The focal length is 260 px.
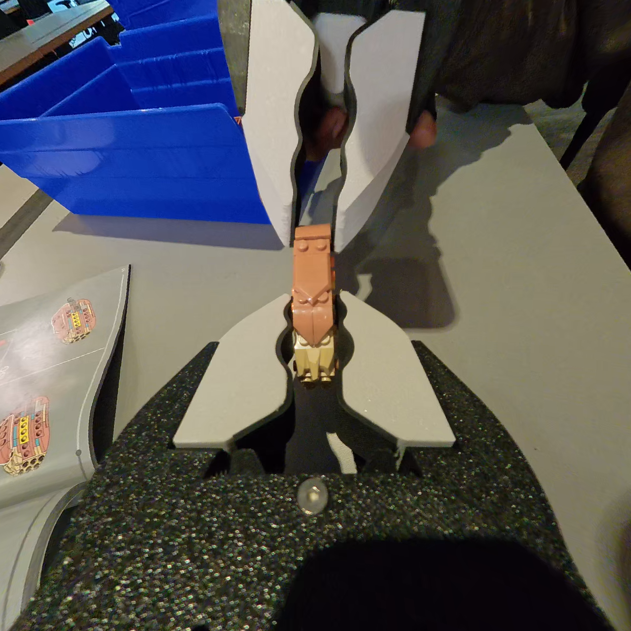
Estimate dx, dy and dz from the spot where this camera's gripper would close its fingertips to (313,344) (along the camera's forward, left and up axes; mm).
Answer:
(-38, 0, -21)

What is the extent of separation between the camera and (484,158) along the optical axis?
0.821 ft

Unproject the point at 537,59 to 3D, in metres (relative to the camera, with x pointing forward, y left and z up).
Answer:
(0.230, -0.193, 0.223)

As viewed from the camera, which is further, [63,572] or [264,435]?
[264,435]

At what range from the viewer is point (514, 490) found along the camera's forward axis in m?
0.05

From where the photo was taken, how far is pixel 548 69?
235mm

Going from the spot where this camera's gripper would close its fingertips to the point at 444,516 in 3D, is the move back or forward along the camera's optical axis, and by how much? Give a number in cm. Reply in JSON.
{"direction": "back", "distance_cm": 9.7}

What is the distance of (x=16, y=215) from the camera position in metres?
0.34

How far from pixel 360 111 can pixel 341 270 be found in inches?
4.45

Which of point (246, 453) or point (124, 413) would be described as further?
point (124, 413)

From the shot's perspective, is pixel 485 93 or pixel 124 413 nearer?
pixel 124 413

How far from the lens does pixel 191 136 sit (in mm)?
181

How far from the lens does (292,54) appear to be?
10.6 centimetres

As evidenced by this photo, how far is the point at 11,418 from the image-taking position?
0.17 metres

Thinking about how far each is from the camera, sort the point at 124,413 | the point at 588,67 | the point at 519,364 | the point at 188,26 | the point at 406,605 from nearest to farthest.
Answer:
the point at 406,605
the point at 519,364
the point at 124,413
the point at 588,67
the point at 188,26

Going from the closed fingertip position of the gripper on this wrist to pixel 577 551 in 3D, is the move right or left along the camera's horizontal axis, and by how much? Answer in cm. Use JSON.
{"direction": "right", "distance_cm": 11.2}

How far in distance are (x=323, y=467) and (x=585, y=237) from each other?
0.778 ft

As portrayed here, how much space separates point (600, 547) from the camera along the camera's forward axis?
111 millimetres

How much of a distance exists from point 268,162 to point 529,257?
0.619ft

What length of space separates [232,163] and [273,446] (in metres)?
0.20

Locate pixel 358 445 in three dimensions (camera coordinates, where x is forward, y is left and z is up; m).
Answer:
(0.072, -0.012, -0.035)

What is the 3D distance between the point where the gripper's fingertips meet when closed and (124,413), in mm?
152

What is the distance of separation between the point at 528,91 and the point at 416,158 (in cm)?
11.5

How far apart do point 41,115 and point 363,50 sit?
1.214 feet

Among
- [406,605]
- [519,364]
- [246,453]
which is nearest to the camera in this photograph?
[406,605]

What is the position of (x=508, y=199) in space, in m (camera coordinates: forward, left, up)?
(0.219, -0.160, 0.096)

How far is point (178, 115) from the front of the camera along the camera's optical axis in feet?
0.55
